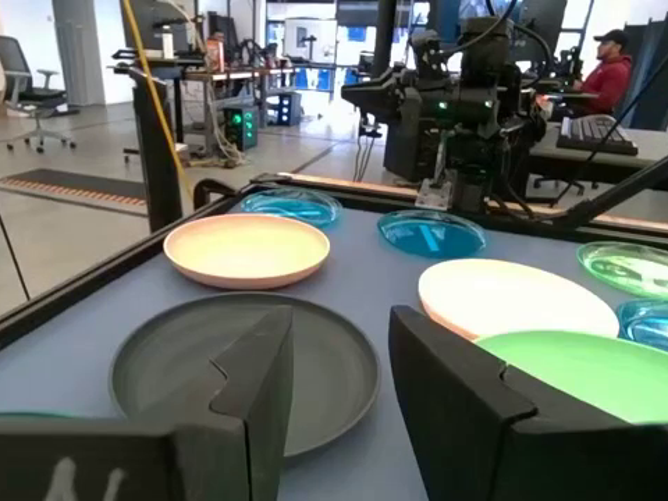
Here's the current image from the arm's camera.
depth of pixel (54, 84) 486.0 cm.
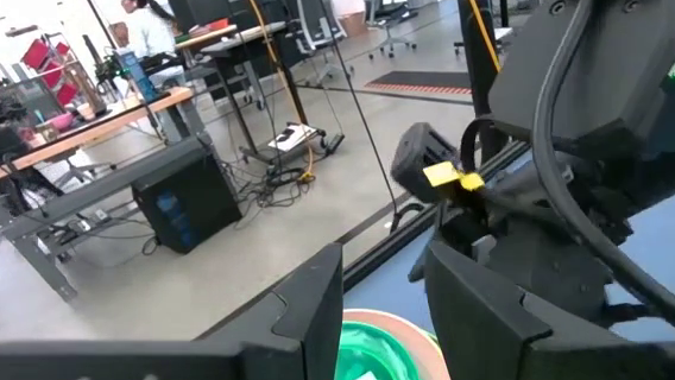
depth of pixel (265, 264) 203.0 cm.
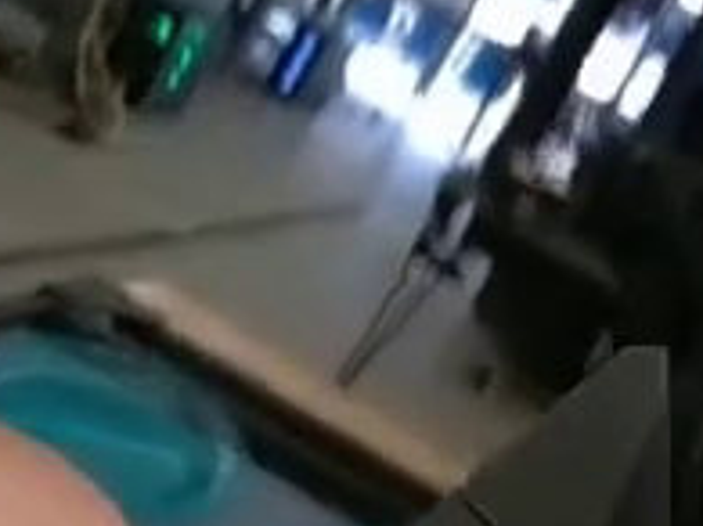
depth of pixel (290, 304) 399.4 cm.
